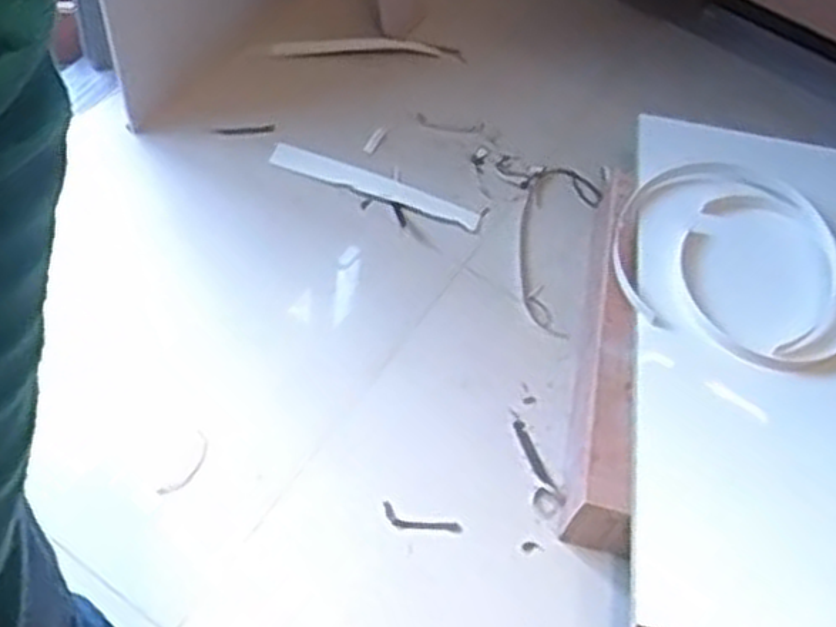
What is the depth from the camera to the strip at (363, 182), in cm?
145.6
